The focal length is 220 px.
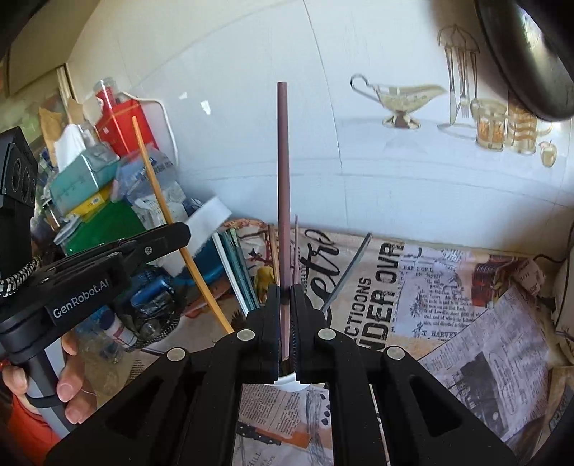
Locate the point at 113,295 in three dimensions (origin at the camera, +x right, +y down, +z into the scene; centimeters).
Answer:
(-6.7, 2.3, 6.8)

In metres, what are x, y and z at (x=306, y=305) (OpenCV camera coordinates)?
(0.012, 0.032, 0.101)

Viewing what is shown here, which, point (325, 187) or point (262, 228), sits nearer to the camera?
point (325, 187)

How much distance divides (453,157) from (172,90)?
0.52m

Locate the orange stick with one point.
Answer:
(169,215)

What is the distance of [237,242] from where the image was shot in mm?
263

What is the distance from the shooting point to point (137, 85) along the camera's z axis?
0.35m

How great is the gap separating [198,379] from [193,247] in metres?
0.32

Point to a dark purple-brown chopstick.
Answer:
(282, 161)

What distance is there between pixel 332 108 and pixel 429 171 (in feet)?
0.57

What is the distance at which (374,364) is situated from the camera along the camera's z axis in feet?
0.21

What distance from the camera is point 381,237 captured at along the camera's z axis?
0.38 m

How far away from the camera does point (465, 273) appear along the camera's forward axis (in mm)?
316

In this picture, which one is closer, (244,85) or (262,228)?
(244,85)

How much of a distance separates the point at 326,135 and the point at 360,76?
110 millimetres

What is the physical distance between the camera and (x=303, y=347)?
0.244ft

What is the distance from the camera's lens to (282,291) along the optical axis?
0.422 ft

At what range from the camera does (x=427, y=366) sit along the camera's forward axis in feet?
0.76

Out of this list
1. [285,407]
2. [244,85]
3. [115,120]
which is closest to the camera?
[285,407]
